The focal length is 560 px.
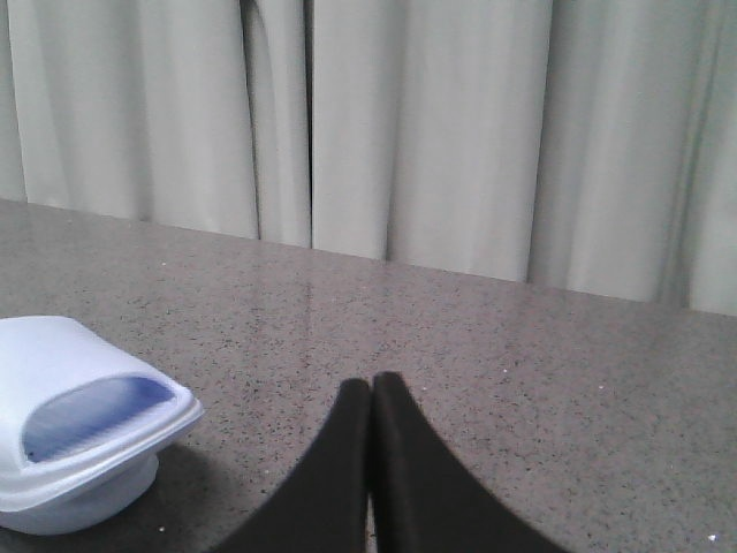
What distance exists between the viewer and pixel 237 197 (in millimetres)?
718

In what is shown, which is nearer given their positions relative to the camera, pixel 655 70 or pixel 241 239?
pixel 655 70

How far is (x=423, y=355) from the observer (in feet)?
1.566

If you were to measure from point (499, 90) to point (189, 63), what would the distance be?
0.371m

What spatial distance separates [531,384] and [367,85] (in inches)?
14.39

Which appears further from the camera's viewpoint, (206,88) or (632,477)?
(206,88)

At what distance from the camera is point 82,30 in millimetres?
697

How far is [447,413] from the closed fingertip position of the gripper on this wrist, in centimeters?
29.9

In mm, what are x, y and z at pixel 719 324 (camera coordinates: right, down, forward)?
(347, 60, 570)

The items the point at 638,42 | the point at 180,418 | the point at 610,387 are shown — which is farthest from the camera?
the point at 638,42

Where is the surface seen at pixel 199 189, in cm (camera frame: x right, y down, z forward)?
(-22.5, -9.8, 73.6)

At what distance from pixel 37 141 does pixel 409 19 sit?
1.729ft

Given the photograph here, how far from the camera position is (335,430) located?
90mm

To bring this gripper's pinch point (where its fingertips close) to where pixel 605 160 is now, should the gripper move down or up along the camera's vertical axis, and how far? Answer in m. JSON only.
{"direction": "up", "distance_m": 0.138}

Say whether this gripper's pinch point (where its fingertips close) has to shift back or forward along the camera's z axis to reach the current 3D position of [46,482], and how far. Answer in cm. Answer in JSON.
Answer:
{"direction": "forward", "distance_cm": 11.4}

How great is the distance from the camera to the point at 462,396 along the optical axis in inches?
16.60

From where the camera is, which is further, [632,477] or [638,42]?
[638,42]

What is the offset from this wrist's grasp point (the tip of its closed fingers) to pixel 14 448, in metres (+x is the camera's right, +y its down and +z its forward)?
(-0.149, 0.045, 0.118)

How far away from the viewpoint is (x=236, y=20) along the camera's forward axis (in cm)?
65.3

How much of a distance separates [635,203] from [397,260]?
0.885 ft

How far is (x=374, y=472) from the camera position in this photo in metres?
0.091

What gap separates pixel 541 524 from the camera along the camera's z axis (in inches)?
12.27

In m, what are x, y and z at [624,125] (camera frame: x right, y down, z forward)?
(0.249, -0.138, 0.562)

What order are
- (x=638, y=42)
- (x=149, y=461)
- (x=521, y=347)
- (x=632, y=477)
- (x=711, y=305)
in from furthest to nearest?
(x=711, y=305)
(x=638, y=42)
(x=521, y=347)
(x=632, y=477)
(x=149, y=461)

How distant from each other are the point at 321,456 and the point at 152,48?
74.8 cm

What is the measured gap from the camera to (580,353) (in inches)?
19.56

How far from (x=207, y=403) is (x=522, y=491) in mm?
215
